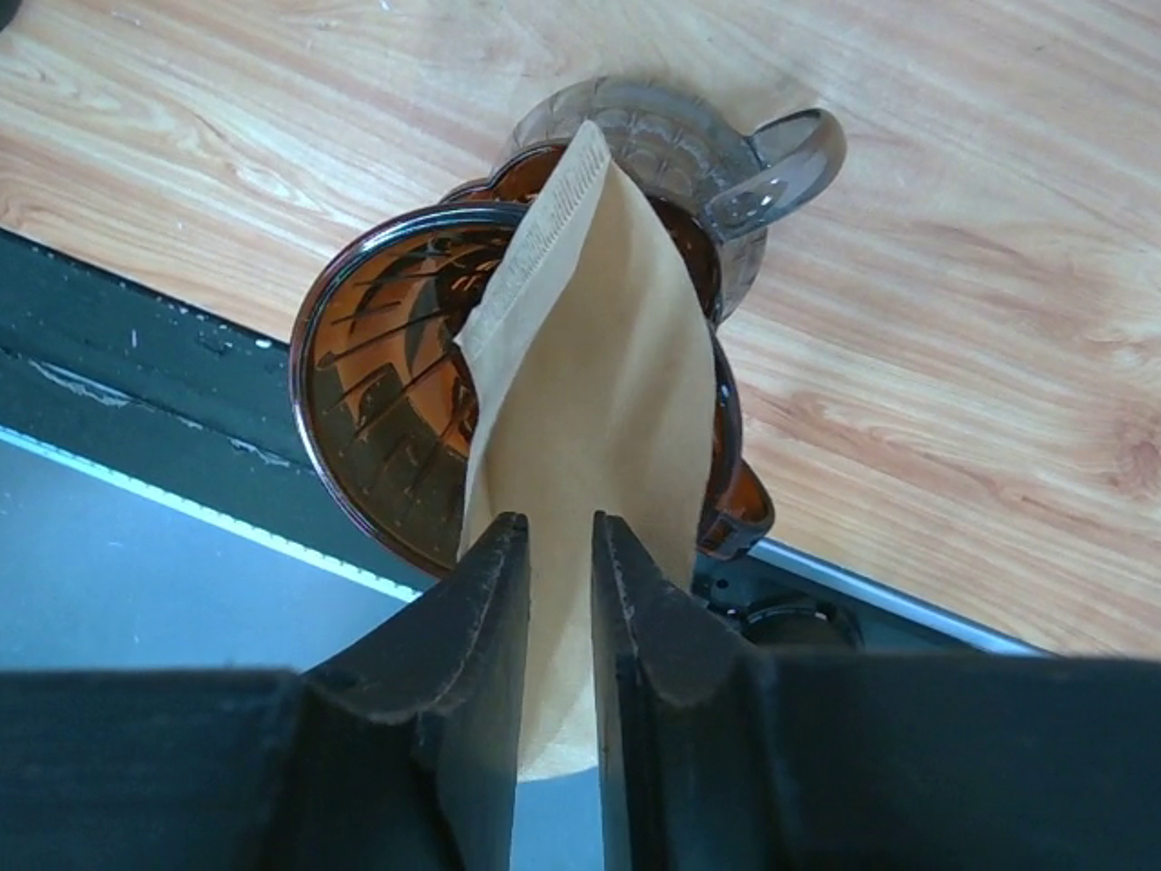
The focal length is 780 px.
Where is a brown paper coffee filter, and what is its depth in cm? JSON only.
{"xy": [585, 336], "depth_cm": 14.3}
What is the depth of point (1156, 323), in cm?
30.5
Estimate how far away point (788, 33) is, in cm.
27.6
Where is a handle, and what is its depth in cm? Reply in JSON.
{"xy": [739, 213], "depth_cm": 22.5}
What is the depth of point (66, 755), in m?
0.032
